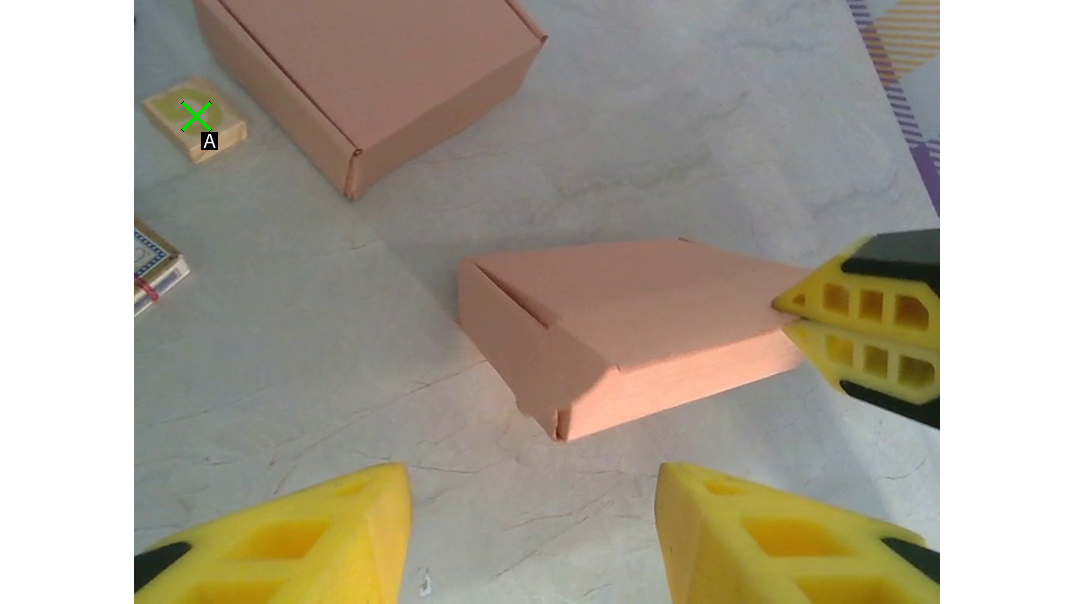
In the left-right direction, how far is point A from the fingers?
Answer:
15.7 centimeters to the left
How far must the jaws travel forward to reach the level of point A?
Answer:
About 17.7 centimeters
